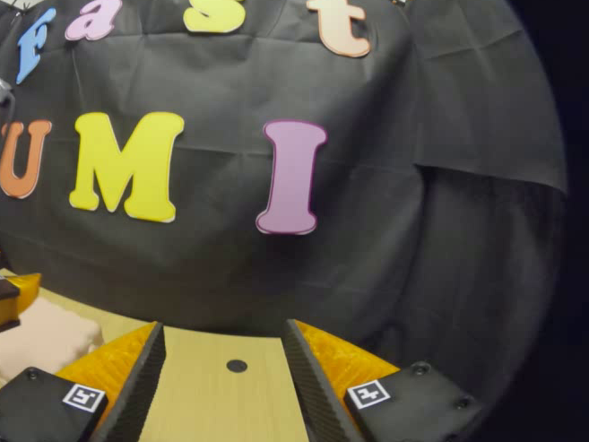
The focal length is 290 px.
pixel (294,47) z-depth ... 68.3 cm
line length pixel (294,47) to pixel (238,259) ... 71.6 cm
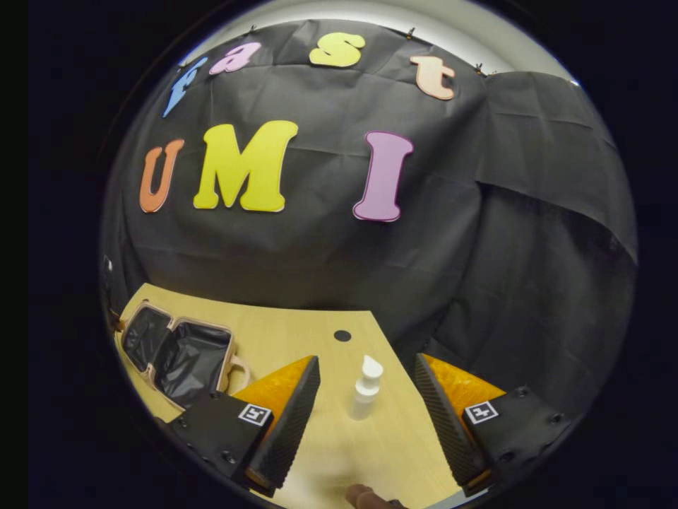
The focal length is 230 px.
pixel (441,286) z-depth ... 86.8 cm
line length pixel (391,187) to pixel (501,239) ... 49.7 cm
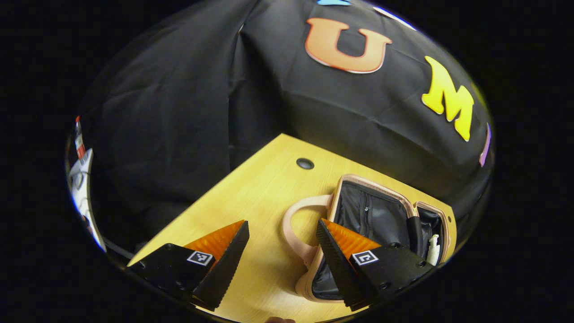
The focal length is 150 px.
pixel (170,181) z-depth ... 50.1 cm
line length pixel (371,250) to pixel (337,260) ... 2.6 cm
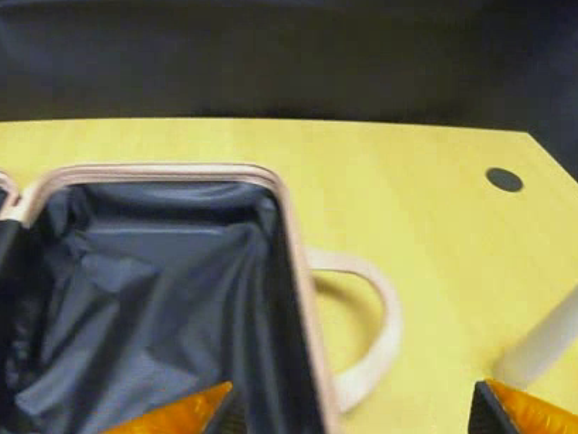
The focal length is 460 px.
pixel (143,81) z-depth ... 54.4 cm
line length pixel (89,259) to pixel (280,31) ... 37.2 cm
